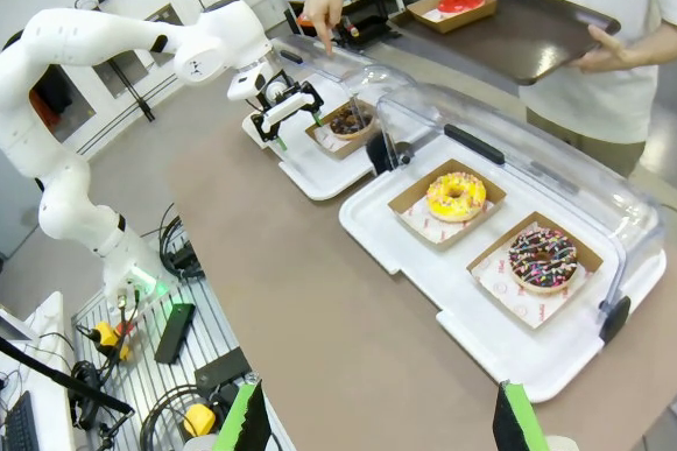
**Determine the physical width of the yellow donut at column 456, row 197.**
9.1 cm

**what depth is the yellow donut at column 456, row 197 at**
64.6 cm

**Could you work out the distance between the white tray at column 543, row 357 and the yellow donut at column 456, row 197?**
28.9 cm

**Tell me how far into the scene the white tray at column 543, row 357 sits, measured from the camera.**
47.7 cm

